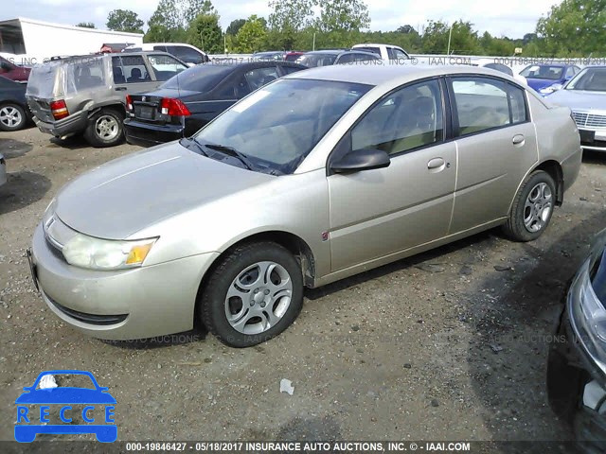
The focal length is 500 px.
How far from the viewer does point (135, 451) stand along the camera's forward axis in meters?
2.49

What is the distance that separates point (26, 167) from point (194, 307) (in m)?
6.41

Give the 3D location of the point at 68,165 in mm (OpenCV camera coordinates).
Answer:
(-3786, -987, 8109)

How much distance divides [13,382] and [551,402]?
2.90 metres

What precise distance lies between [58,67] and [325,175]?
24.7 ft

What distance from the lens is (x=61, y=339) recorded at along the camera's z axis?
3350mm

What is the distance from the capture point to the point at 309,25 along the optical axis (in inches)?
1593

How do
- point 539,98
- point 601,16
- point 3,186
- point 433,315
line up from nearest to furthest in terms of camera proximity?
point 433,315 < point 539,98 < point 3,186 < point 601,16

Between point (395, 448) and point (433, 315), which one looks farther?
point (433, 315)

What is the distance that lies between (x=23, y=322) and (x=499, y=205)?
3893 mm

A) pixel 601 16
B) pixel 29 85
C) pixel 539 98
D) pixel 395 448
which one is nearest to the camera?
pixel 395 448

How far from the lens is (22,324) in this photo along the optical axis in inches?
138

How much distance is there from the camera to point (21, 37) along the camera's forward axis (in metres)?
38.6

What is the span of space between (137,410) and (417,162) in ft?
8.07

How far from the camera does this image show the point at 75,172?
7660 millimetres

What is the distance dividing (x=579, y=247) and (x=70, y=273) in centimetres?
442

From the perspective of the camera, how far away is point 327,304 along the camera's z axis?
148 inches

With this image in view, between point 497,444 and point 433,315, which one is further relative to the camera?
point 433,315

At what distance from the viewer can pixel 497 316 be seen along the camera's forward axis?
362 cm

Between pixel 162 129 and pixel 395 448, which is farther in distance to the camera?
pixel 162 129

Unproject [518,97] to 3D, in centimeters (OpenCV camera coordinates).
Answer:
(194, -116, 452)

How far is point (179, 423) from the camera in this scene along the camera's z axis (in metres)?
2.65

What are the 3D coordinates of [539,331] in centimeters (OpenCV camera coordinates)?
(161, 71, 343)
